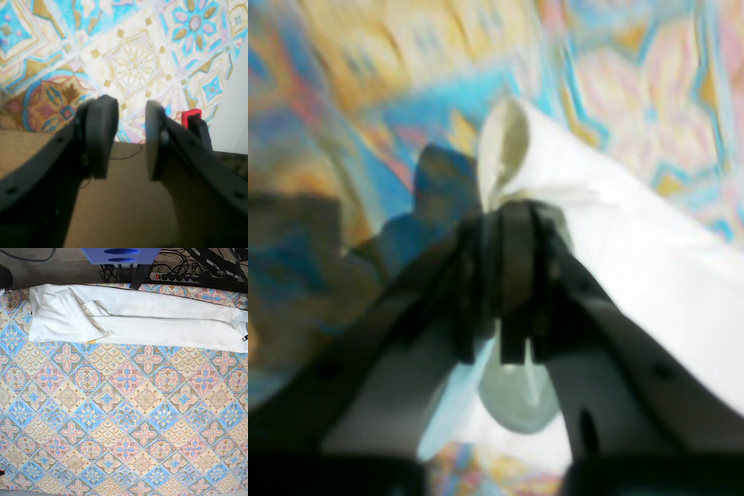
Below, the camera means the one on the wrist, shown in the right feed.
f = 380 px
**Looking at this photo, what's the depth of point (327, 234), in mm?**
160 mm.

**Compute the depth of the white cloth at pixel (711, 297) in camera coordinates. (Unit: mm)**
187 mm.

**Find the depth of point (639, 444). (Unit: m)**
0.057 m.

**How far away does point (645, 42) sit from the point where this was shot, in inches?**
6.8 in.

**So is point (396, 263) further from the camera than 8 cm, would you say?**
Yes.

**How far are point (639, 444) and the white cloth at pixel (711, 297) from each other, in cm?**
15.6 cm.

